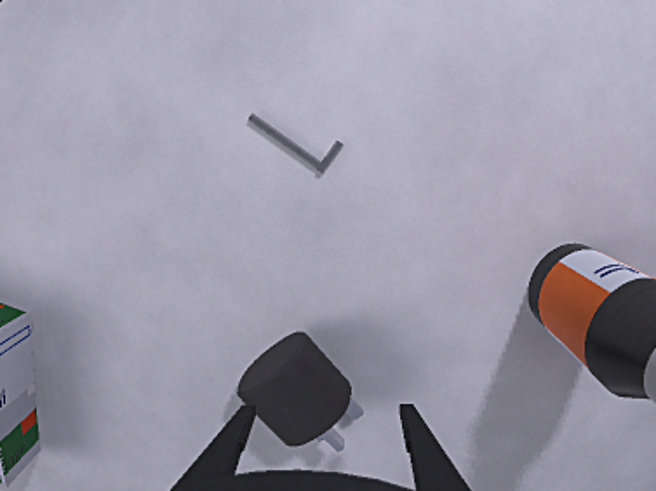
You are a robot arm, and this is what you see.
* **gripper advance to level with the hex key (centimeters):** 6
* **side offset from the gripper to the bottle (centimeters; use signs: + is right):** 11
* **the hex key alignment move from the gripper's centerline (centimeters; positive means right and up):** (-2, 10)
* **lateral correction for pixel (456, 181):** right
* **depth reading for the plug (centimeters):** 19
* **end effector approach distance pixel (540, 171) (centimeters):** 6
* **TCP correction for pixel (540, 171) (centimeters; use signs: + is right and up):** (10, 9)
